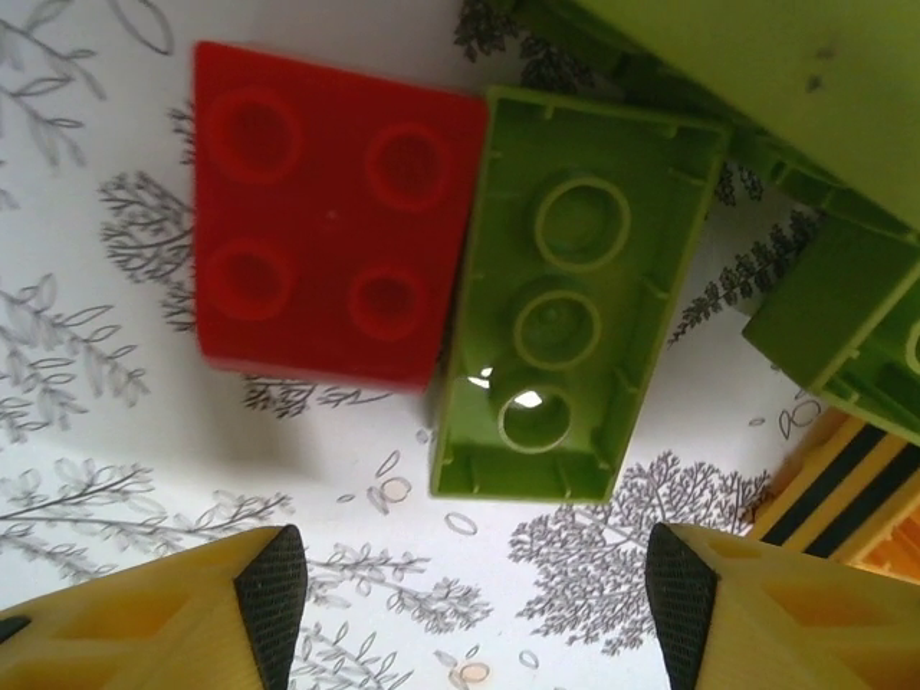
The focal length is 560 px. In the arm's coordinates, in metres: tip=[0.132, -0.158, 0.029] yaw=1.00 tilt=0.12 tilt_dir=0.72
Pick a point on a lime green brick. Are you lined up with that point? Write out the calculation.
Lime green brick: pixel (568, 338)
Where the gripper would land: (463, 475)
Gap right in the image ≈ 0.016 m
Gap up in the image ≈ 0.034 m
Image right, in the arm's axes = (cos(yaw), sin(yaw)) = (cos(1.00), sin(1.00)) = (0.540, 0.841)
Image up, in the arm's axes = (-sin(yaw), cos(yaw)) = (-0.841, 0.540)
Move = gap right × image right + gap up × image up = 0.016 × (0.540, 0.841) + 0.034 × (-0.841, 0.540) = (-0.020, 0.032) m
Target = tip + move = (0.132, -0.158) + (-0.020, 0.032) = (0.112, -0.126) m
Length of the move = √((-0.020)² + 0.032²) = 0.038 m
Lined up (within 0.02 m)? 0.038 ≥ 0.02, so no
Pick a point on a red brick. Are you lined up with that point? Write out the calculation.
Red brick: pixel (331, 216)
Where the gripper would land: (463, 475)
Gap right in the image ≈ -0.016 m
Gap up in the image ≈ 0.057 m
Image right, in the arm's axes = (cos(yaw), sin(yaw)) = (cos(1.00), sin(1.00)) = (0.540, 0.841)
Image up, in the arm's axes = (-sin(yaw), cos(yaw)) = (-0.841, 0.540)
Move = gap right × image right + gap up × image up = -0.016 × (0.540, 0.841) + 0.057 × (-0.841, 0.540) = (-0.057, 0.017) m
Target = tip + move = (0.132, -0.158) + (-0.057, 0.017) = (0.075, -0.141) m
Length of the move = √((-0.057)² + 0.017²) = 0.059 m
Lined up (within 0.02 m)? 0.059 ≥ 0.02, so no
